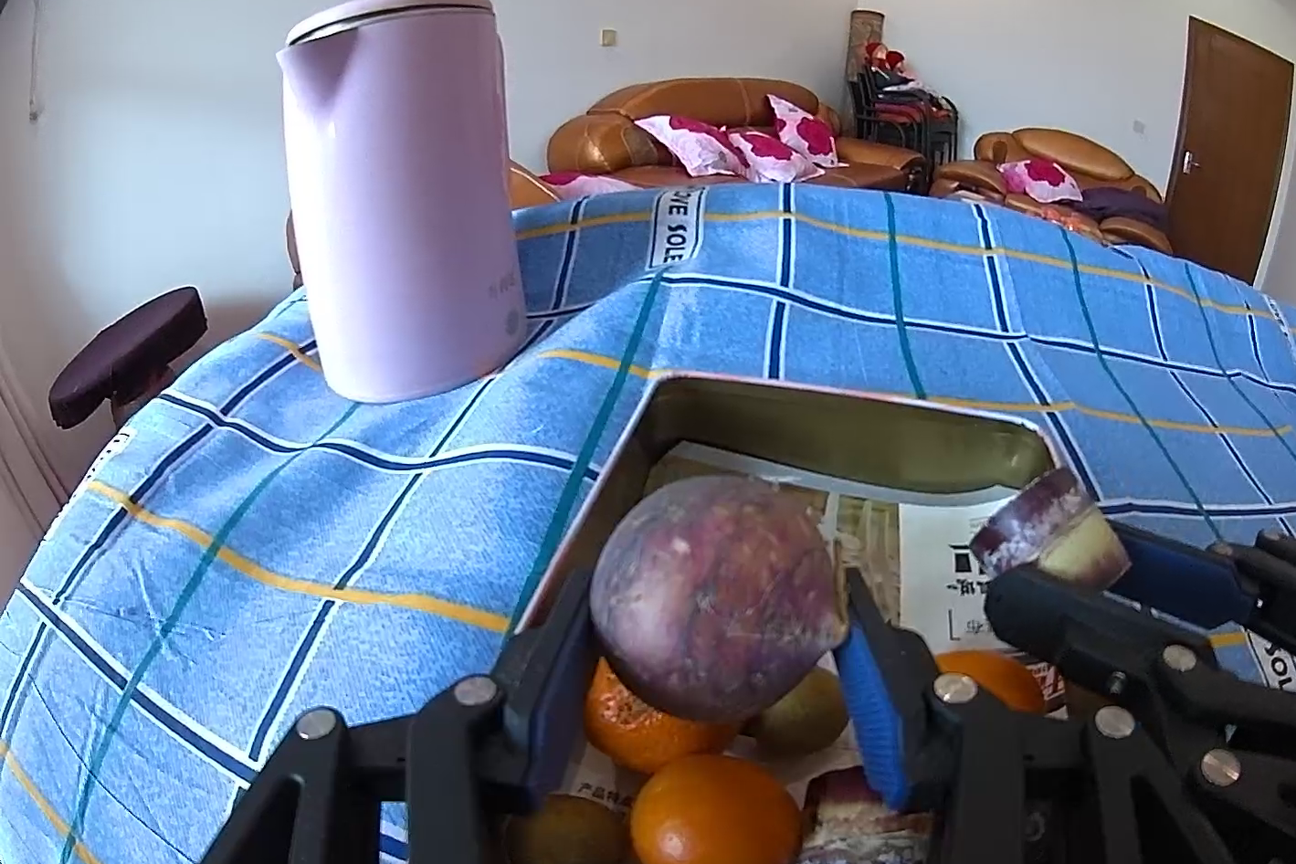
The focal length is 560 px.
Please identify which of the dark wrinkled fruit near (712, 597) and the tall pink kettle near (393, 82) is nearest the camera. The dark wrinkled fruit, by the look of it.
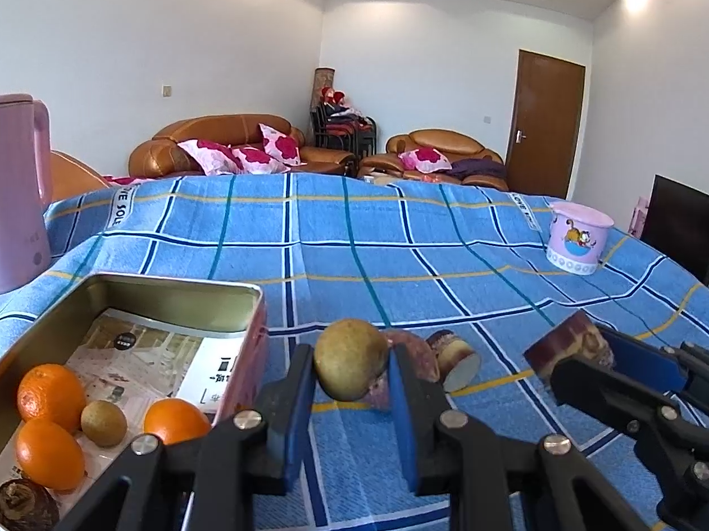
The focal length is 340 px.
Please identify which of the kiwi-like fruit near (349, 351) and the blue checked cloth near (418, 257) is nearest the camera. The kiwi-like fruit, by the look of it.
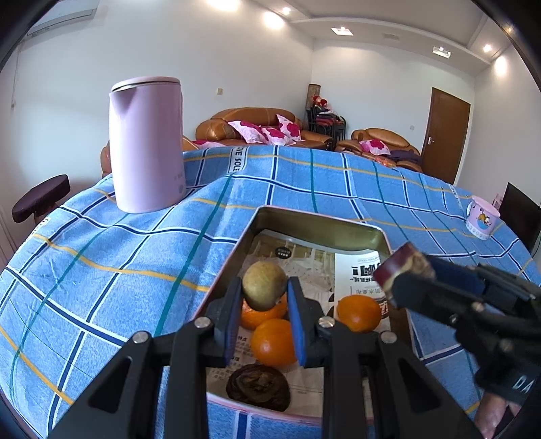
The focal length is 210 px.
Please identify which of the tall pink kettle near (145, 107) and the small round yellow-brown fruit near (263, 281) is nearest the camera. The small round yellow-brown fruit, by the look of it.
